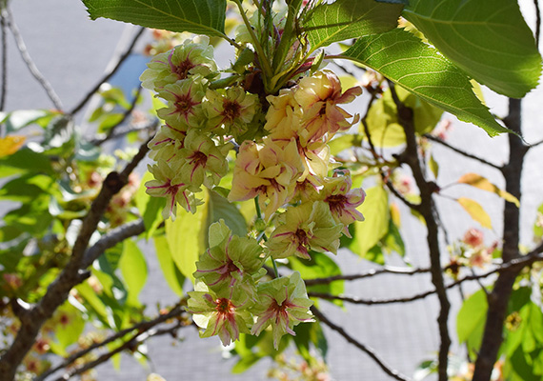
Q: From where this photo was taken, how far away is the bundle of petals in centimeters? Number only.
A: 42.7
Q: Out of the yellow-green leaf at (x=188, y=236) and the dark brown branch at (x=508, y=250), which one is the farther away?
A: dark brown branch
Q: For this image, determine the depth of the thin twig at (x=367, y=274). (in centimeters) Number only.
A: 68.6
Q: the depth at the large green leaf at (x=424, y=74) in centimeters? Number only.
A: 44.2
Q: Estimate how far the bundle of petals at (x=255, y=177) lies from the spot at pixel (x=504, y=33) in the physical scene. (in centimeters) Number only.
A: 14.1
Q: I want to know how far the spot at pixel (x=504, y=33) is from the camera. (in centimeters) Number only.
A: 40.2
